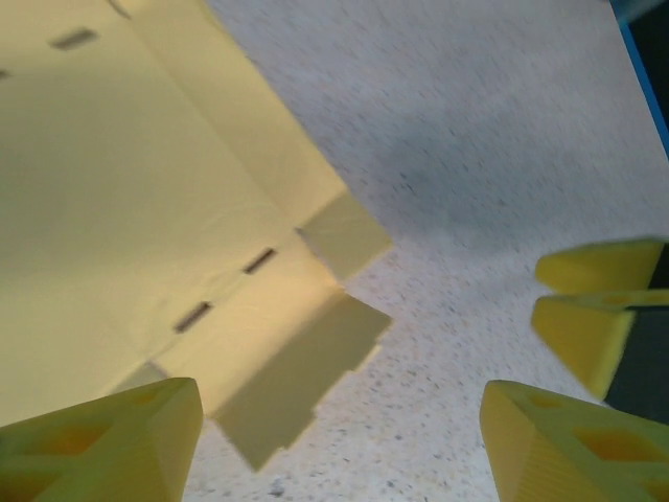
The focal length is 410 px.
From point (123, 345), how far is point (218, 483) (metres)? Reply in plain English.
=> From point (123, 345) to point (218, 483) it is 0.082 metres.
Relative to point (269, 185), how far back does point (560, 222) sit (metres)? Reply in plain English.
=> In this image, point (560, 222) is behind point (269, 185) by roughly 0.148 metres.
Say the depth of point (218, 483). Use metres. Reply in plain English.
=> From the viewpoint of this photo, point (218, 483) is 0.198 metres away.
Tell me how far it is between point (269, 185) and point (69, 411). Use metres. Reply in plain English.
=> In the real scene, point (269, 185) and point (69, 411) are separated by 0.189 metres, point to point.
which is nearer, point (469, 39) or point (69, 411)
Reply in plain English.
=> Of point (469, 39) and point (69, 411), the shallower in depth is point (69, 411).
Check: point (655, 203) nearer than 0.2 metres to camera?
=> no
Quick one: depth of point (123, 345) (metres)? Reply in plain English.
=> The z-distance from the camera to point (123, 345) is 0.192 metres.
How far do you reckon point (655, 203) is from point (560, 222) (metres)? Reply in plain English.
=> The 3D distance between point (655, 203) and point (560, 222) comes to 0.226 metres.
